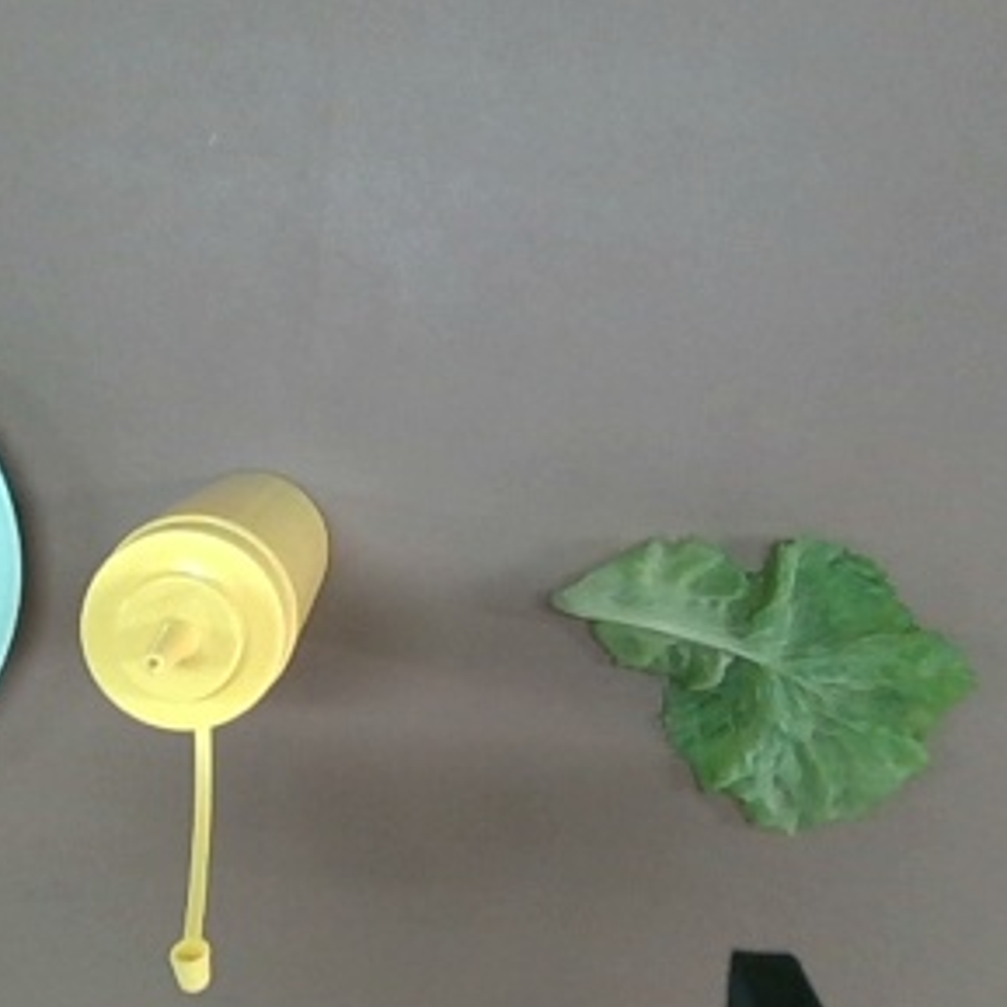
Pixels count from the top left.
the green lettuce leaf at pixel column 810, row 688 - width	11.1 cm.
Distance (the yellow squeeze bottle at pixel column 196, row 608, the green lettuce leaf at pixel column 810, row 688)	27.6 cm.
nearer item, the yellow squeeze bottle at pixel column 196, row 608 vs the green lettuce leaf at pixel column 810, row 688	The yellow squeeze bottle.
